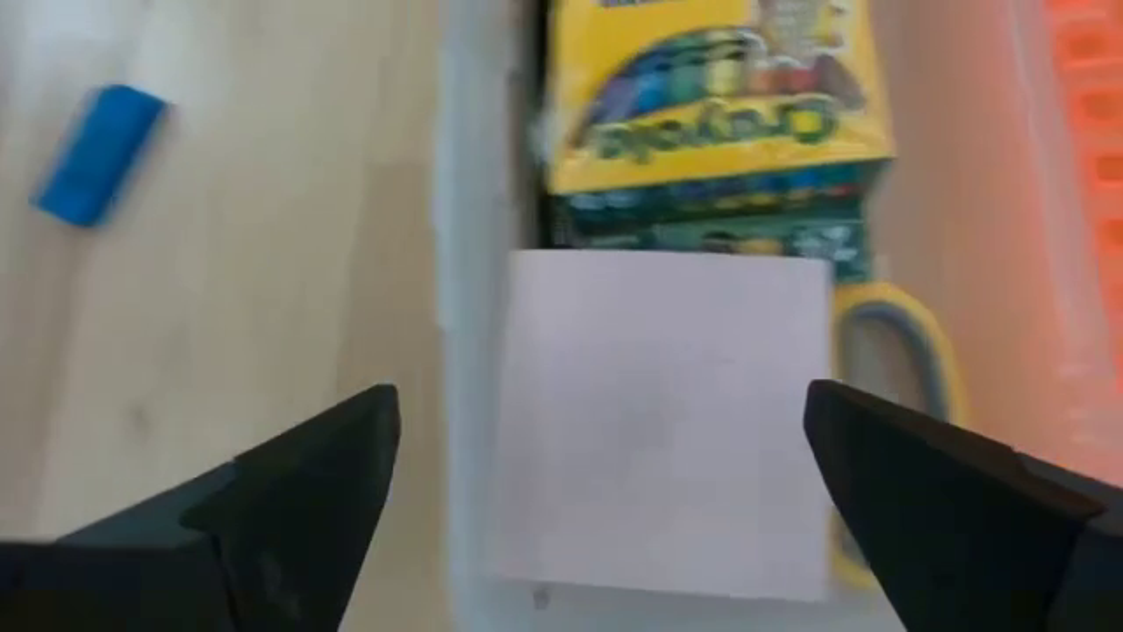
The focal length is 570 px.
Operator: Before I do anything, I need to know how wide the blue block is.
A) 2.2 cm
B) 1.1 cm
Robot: A
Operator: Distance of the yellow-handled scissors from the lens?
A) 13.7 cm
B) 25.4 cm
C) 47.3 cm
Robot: A
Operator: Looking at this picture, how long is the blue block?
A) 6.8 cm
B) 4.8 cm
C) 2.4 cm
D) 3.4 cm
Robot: B
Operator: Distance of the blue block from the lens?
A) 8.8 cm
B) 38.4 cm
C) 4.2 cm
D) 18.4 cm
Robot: D
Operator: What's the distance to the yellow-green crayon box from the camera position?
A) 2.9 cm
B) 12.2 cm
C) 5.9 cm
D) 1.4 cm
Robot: B
